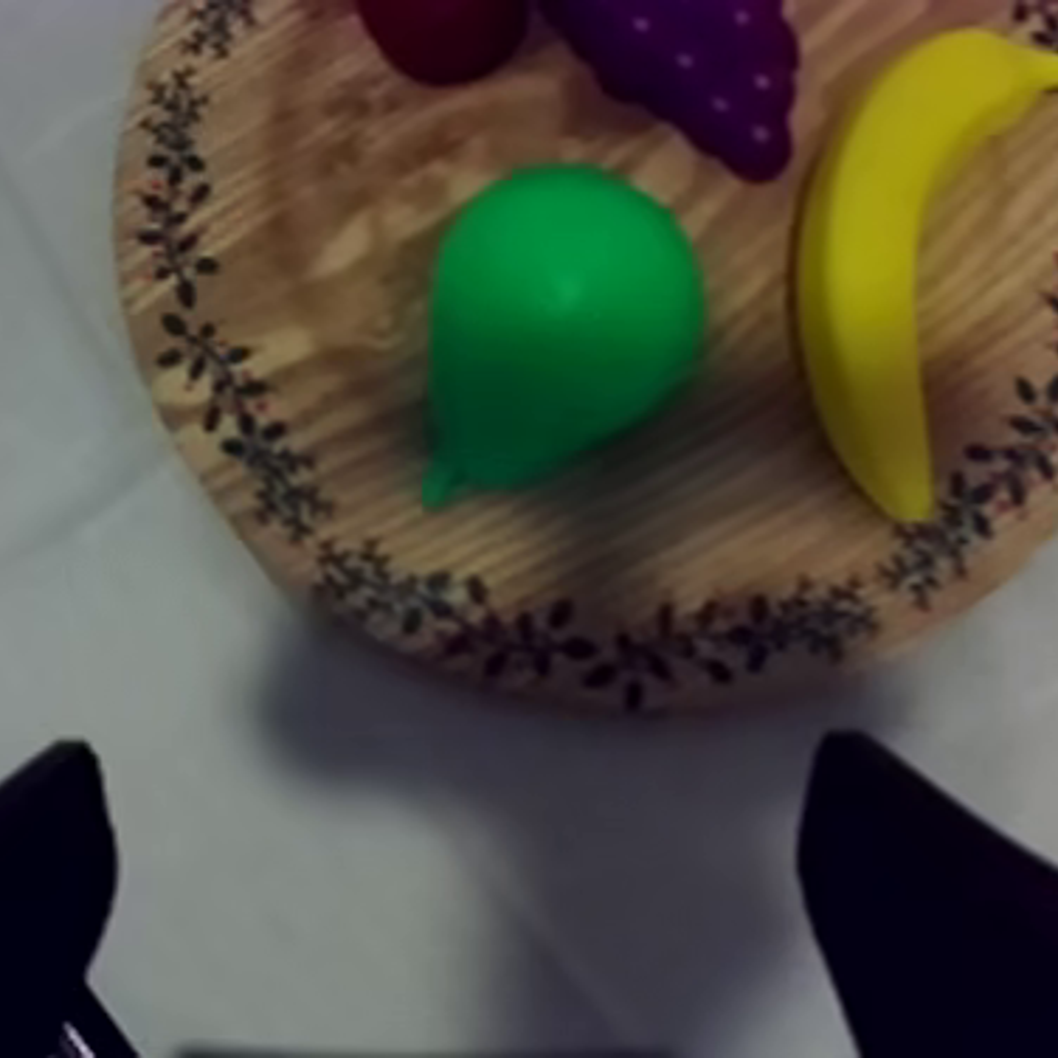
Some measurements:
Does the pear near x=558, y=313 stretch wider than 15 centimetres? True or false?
False
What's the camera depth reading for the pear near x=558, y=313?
~23.4 centimetres
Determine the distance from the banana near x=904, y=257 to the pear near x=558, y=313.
~8.7 centimetres
